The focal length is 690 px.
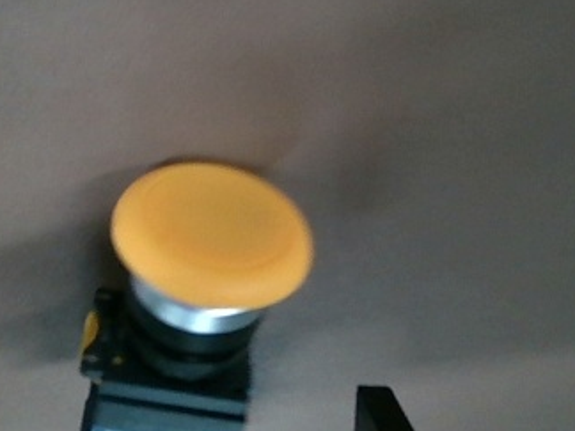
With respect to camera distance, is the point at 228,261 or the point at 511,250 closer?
the point at 228,261

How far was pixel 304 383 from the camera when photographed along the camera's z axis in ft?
0.60

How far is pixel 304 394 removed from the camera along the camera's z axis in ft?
0.61

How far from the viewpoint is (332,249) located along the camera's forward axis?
0.524 feet

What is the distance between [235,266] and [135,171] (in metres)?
0.03

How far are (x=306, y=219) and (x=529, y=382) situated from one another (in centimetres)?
7.9

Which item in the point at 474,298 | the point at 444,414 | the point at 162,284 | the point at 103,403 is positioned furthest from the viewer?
the point at 444,414

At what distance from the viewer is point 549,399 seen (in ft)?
0.64

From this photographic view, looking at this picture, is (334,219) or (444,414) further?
(444,414)

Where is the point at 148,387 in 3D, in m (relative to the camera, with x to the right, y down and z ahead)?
(-0.029, 0.036, 0.144)

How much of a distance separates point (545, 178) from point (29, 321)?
123 mm

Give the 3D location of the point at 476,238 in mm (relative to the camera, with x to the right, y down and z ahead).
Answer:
(42, 5, 162)

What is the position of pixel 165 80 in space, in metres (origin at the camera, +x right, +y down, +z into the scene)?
(-0.024, -0.027, 0.132)

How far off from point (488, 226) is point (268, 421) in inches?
3.10

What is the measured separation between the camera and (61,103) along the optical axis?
0.436 feet

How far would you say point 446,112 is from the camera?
14.2cm

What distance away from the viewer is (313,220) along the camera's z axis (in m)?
0.15

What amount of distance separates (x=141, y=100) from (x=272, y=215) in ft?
0.11

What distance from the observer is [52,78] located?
0.425 feet

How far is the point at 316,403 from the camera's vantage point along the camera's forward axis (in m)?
0.19

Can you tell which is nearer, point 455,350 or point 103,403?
point 103,403

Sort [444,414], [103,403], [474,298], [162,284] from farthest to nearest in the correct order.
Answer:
1. [444,414]
2. [474,298]
3. [103,403]
4. [162,284]
